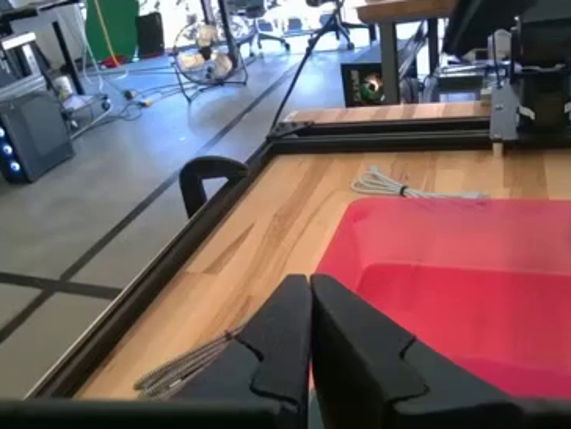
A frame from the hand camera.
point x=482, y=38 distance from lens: 47 centimetres.
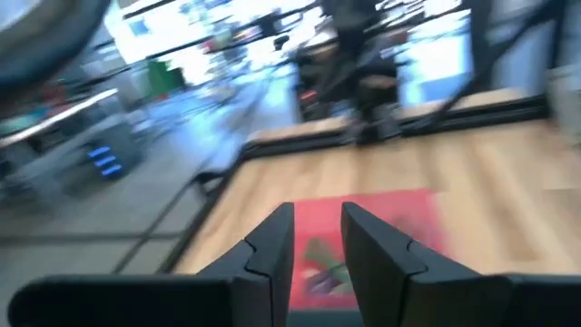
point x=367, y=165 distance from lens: 68 centimetres.
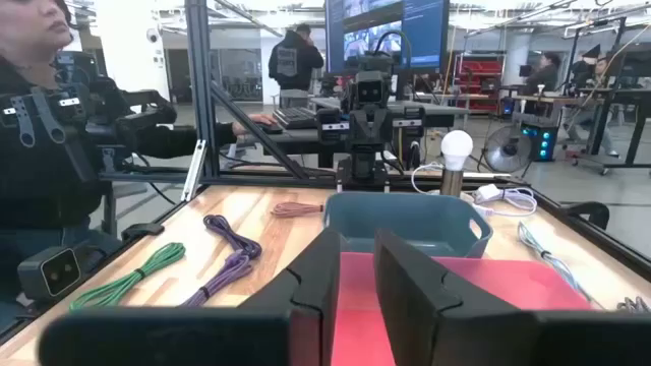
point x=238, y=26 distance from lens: 413 centimetres.
